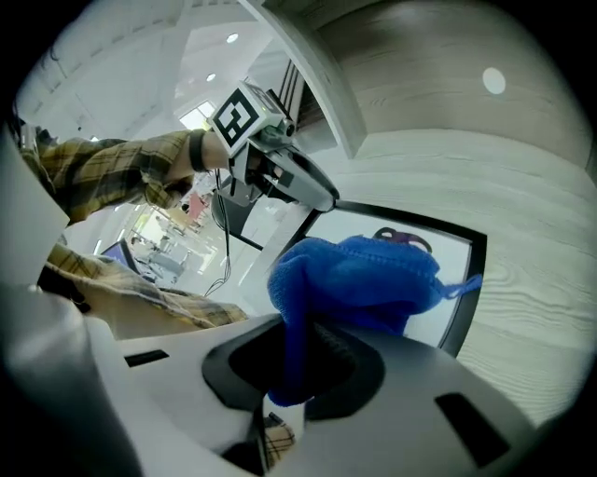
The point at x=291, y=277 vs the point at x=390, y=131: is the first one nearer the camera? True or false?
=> True
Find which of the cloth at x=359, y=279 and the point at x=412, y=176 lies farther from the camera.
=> The point at x=412, y=176
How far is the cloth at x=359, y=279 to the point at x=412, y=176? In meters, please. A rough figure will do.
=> 0.18 m
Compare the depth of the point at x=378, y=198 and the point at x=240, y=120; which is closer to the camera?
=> The point at x=240, y=120
